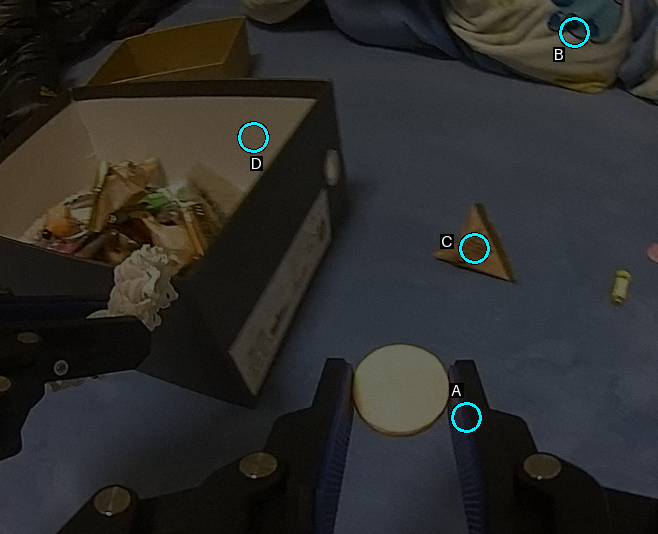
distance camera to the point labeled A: 3.9 in
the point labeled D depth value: 15.8 in
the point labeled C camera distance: 13.3 in
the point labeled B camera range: 18.5 in
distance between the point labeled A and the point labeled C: 10.0 in
